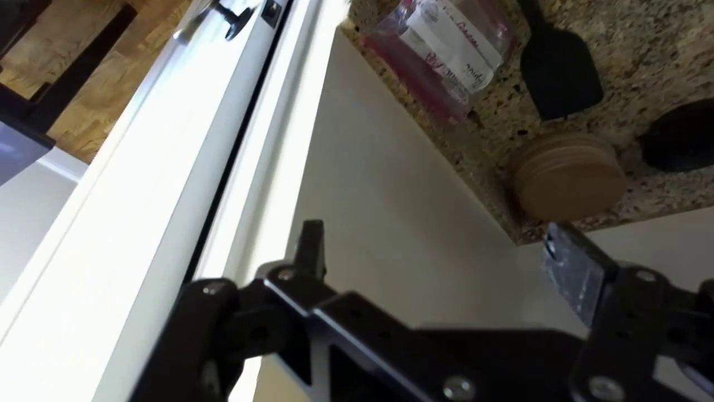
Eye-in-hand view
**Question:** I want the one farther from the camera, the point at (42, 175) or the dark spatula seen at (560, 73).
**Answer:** The point at (42, 175)

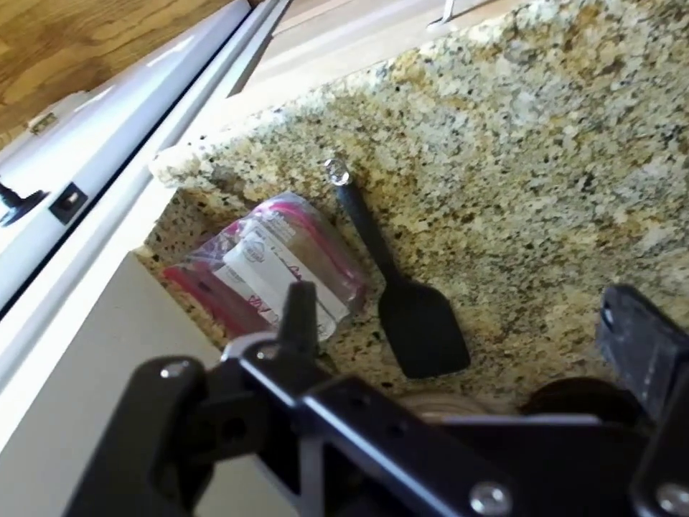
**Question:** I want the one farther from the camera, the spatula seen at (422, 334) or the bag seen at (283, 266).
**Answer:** The spatula

